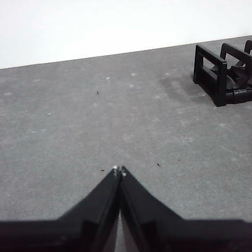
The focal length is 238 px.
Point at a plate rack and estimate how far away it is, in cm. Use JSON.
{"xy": [233, 73], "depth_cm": 48.4}
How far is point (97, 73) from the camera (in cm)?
63.0
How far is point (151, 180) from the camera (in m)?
0.293
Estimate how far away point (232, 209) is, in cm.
24.8
